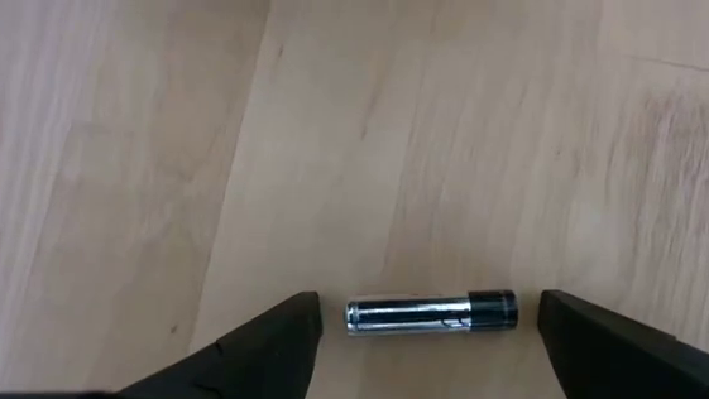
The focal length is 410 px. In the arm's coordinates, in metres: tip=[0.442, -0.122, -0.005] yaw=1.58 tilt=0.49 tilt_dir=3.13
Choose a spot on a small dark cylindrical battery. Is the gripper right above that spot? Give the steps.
Small dark cylindrical battery: pixel (479, 311)
Going straight down, the gripper lands at: (429, 298)
Error right in the picture ≈ 0.013 m
Error up in the picture ≈ -0.002 m
Picture right, in the arm's axes = (cos(yaw), sin(yaw)) = (cos(1.58), sin(1.58)) = (-0.009, 1.000)
Picture up, in the arm's axes = (-sin(yaw), cos(yaw)) = (-1.000, -0.009)
Move = error right * picture right + error up * picture up = 0.013 * (-0.009, 1.000) + (-0.002) * (-1.000, -0.009) = (0.002, 0.013) m
Goal = tip + move = (0.442, -0.122) + (0.002, 0.013) = (0.444, -0.109) m
Length of the move = sqrt(0.002^2 + 0.013^2) = 0.013 m
Lined up (within 0.02 m)? 0.013 < 0.02, so yes
